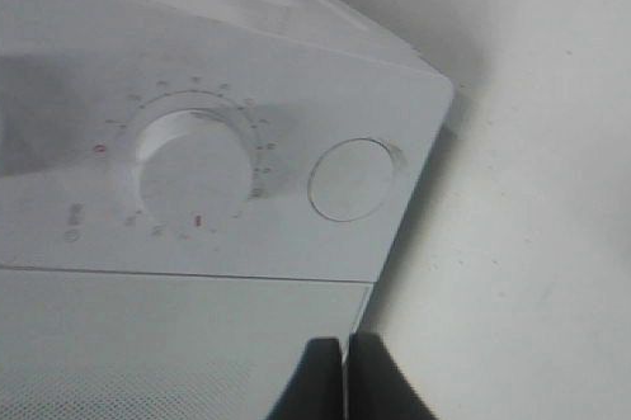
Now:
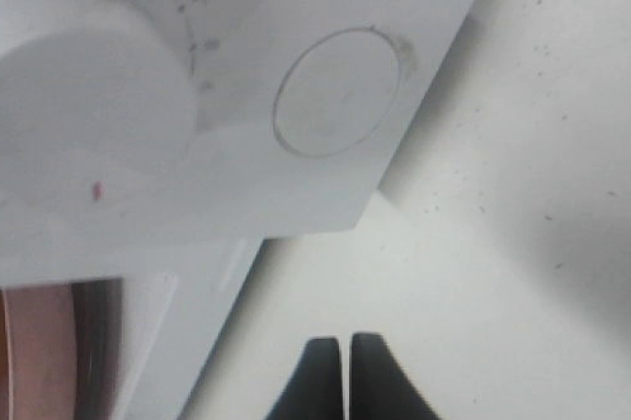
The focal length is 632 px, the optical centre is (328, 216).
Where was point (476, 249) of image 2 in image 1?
[458, 291]
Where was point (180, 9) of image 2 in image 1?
[253, 127]
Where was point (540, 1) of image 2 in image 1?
[489, 124]
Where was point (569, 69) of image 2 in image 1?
[505, 164]
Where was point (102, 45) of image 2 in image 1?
[209, 140]
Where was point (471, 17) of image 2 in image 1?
[451, 132]
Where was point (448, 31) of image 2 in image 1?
[425, 142]
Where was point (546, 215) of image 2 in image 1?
[495, 261]
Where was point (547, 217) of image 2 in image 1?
[496, 262]
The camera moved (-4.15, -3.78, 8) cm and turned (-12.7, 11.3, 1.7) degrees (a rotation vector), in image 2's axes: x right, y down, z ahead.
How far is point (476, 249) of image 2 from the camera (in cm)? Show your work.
Match in image 1: (458, 291)
Lens distortion: small
With the camera's turn undone = (458, 291) rotated by (12.7, -11.3, -1.7) degrees = (331, 148)
Parallax in x = 331 - 476 = -145 px
Pixels from centre = 331 - 328 = 3 px
Depth = (focal length · move right - pixels from centre · move ahead) / parallax = (632 · (-4.15) - 3 · 8) / (-145) = (-2622.8 - 24) / (-145) = -2646.8 / (-145) = 18.3 cm
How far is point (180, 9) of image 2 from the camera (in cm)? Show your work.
Match in image 1: (253, 127)
Lens distortion: small
With the camera's turn undone = (253, 127) rotated by (12.7, -11.3, -1.7) degrees = (107, -27)
Parallax in x = 107 - 180 = -73 px
Pixels from centre = 107 - 328 = -221 px
Depth = (focal length · move right - pixels from centre · move ahead) / parallax = (632 · (-4.15) - (-221) · 8) / (-73) = (-2622.8 - (-1768)) / (-73) = -854.8 / (-73) = 11.7 cm
